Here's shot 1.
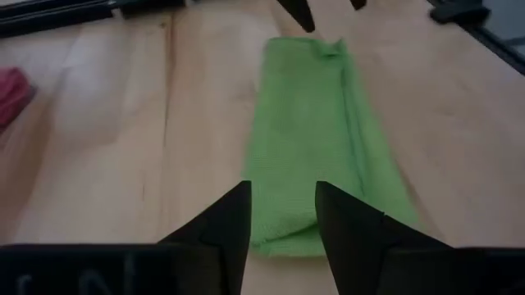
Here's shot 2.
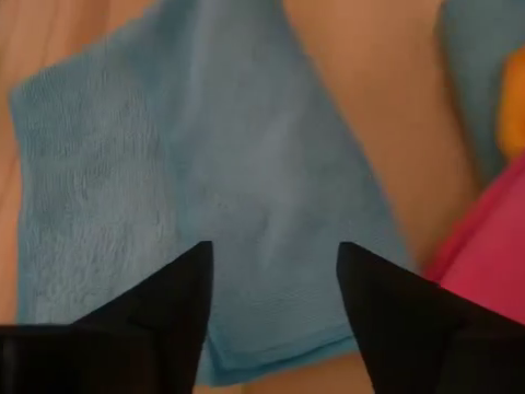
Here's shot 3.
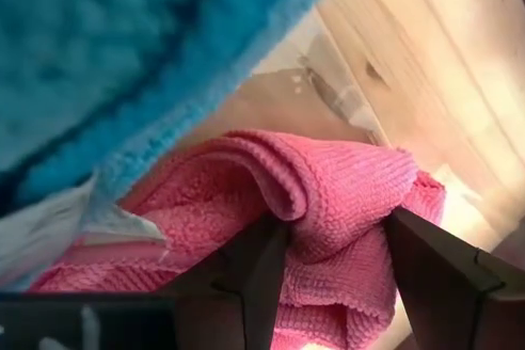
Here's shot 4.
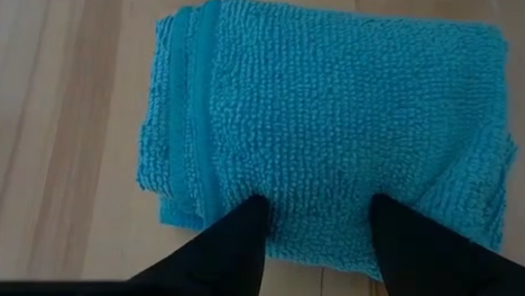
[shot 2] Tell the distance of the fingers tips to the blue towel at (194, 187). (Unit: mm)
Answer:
93 millimeters
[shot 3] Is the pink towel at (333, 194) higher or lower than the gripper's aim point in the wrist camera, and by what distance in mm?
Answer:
up by 16 millimeters
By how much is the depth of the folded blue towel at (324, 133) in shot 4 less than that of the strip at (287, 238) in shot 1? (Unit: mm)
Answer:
72 millimeters
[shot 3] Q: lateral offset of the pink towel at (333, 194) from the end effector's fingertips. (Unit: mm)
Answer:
left by 4 millimeters
